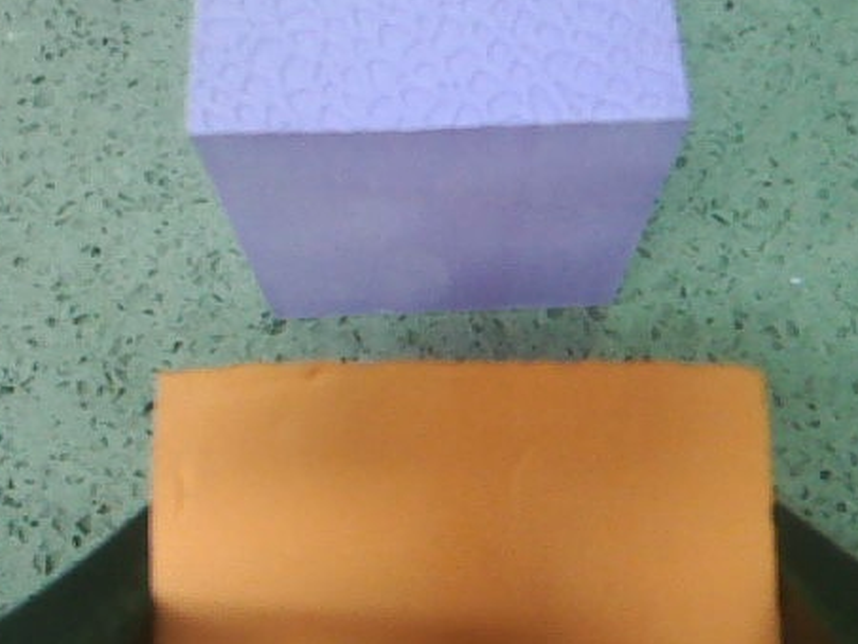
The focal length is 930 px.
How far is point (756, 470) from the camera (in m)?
0.087
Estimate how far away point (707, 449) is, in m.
0.087
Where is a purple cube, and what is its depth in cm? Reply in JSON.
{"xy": [438, 103], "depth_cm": 11.1}
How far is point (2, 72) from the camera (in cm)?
18.5
